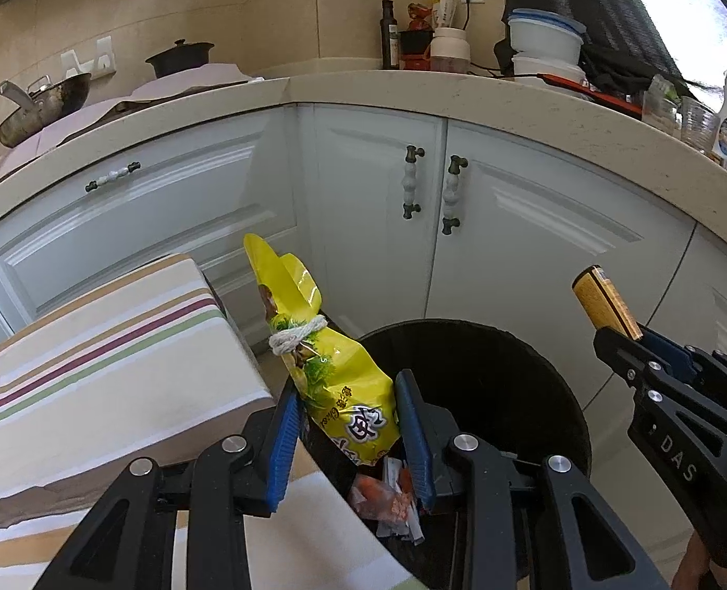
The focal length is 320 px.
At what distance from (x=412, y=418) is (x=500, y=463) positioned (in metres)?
0.031

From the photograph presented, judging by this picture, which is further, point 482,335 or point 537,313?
point 537,313

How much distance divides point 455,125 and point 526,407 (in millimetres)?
363

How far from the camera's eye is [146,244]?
0.554 meters

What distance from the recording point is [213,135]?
53.8 cm

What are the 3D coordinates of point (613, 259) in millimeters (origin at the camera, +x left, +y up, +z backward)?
(-286, 42, -281)

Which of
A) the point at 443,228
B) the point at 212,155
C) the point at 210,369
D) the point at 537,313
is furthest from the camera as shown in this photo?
the point at 212,155

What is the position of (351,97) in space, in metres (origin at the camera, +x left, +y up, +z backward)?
(0.017, 0.333, -0.464)

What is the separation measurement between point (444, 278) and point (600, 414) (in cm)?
34.2

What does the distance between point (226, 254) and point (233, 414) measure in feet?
1.994

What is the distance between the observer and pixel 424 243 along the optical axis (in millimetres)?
522

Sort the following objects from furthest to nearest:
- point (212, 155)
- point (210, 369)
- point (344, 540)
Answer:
point (212, 155), point (210, 369), point (344, 540)

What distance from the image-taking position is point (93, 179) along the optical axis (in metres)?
0.406

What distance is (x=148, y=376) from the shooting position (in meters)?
0.194

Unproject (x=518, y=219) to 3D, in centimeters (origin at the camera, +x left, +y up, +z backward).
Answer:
(-19.9, 9.8, -36.9)

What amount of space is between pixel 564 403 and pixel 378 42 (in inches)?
36.73

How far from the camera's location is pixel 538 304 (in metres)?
0.393

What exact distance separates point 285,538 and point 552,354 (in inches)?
16.53

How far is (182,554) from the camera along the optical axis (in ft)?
0.330

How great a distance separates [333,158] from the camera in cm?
61.0

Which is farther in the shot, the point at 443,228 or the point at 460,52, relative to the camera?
the point at 460,52

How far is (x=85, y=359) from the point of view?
202 millimetres

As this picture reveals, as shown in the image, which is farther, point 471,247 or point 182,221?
point 182,221
